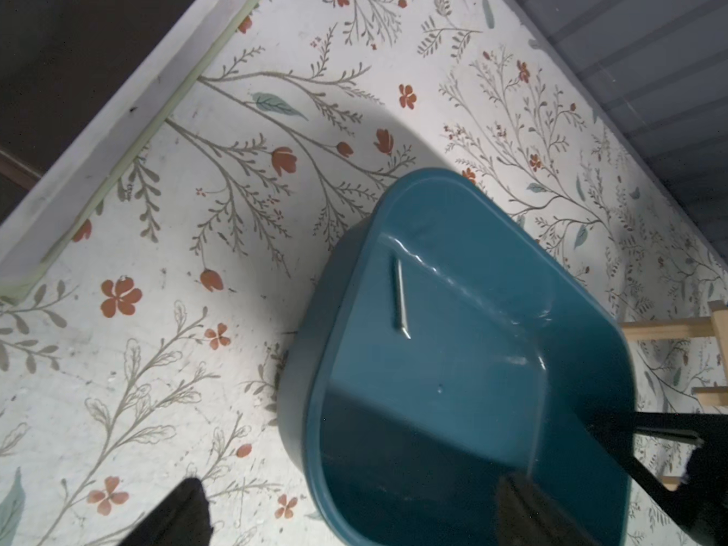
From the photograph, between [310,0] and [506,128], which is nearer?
[310,0]

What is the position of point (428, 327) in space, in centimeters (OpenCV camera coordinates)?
(4.1, 3.4, 23.9)

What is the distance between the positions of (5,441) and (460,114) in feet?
1.02

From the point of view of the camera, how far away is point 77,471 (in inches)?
5.53

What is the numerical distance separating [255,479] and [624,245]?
1.400ft

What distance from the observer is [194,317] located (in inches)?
6.70

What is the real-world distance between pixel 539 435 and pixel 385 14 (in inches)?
12.21

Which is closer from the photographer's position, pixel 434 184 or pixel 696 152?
pixel 434 184

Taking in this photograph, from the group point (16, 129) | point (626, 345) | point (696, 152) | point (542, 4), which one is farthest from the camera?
point (696, 152)

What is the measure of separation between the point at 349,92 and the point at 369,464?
0.21 meters

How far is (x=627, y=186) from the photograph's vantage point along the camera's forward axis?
42.5cm

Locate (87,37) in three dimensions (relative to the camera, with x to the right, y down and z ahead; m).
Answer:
(-0.094, -0.075, 0.123)

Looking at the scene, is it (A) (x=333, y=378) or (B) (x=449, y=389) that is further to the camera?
(B) (x=449, y=389)

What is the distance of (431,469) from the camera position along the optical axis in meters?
0.23

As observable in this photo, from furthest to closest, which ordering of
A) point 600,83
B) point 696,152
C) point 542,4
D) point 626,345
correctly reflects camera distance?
point 696,152, point 600,83, point 542,4, point 626,345

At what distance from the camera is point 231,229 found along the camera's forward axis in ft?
0.60

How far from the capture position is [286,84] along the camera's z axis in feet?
0.68

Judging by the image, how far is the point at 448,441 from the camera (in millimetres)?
242

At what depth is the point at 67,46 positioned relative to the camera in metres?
0.12

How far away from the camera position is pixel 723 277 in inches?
22.52

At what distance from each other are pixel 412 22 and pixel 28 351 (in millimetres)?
286

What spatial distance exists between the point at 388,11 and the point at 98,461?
29.1 cm

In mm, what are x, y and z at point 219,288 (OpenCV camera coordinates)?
(-72, 8, 178)
